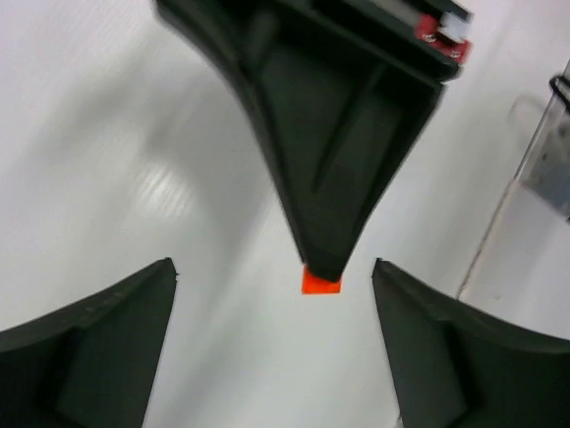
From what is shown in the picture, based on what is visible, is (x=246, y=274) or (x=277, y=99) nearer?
(x=277, y=99)

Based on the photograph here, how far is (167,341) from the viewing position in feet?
0.99

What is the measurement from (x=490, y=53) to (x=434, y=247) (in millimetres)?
218

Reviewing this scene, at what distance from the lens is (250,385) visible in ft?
1.06

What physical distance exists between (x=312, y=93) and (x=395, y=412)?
1.134 feet

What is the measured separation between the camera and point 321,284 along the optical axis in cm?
14.7

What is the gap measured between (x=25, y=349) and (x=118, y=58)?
0.28 metres

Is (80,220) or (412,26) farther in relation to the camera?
(80,220)

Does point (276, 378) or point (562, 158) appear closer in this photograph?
point (276, 378)

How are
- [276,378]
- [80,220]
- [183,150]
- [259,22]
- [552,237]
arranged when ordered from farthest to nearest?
[552,237]
[276,378]
[183,150]
[80,220]
[259,22]

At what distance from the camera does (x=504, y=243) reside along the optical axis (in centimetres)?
40.3

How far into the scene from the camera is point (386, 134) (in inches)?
5.31

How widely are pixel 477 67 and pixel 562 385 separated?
42.7 centimetres

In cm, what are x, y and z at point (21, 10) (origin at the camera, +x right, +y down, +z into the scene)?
(-18.8, -14.5, 27.7)

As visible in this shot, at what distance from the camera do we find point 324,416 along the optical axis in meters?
0.34

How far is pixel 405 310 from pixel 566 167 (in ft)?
1.42

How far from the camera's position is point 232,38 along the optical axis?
0.12 meters

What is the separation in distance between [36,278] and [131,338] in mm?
215

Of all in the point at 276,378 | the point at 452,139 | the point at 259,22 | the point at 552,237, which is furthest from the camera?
the point at 552,237

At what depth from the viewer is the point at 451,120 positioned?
1.279 feet

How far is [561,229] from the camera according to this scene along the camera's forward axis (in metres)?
0.43

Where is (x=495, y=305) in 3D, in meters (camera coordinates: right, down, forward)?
(0.222, 0.096, 0.398)

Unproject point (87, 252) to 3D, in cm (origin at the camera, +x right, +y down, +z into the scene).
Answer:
(-14.7, 2.9, 28.7)
